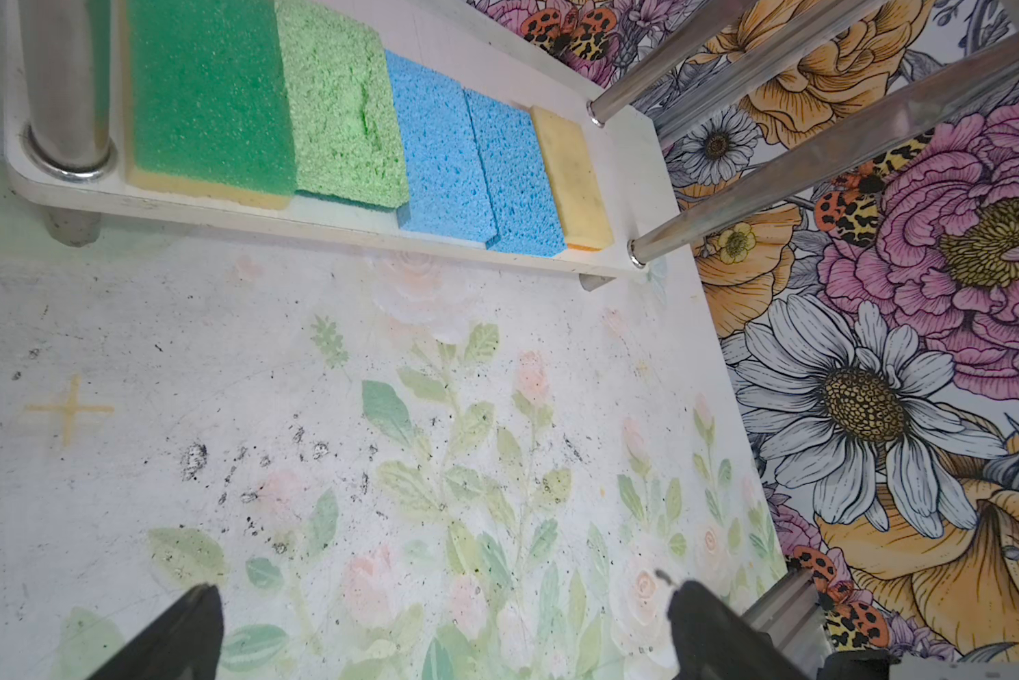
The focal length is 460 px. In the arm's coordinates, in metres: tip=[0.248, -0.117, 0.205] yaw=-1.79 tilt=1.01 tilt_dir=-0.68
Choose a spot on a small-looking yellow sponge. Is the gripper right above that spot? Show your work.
Small-looking yellow sponge: at (563, 146)
Spot straight below the gripper: (224, 581)
Gap right in the image ≈ 0.205 m
Gap up in the image ≈ 0.321 m
Image right, in the arm's axes = (cos(yaw), sin(yaw)) = (cos(-1.79), sin(-1.79)) = (-0.217, -0.976)
Image up, in the arm's axes = (-sin(yaw), cos(yaw)) = (0.976, -0.217)
Move = gap right * image right + gap up * image up = 0.205 * (-0.217, -0.976) + 0.321 * (0.976, -0.217) = (0.269, -0.270) m
Target = tip + move = (0.248, -0.117) + (0.269, -0.270) = (0.517, -0.387) m
Length of the move = sqrt(0.269^2 + (-0.270)^2) = 0.381 m
Lined up (within 0.02 m)? 0.381 >= 0.02, so no
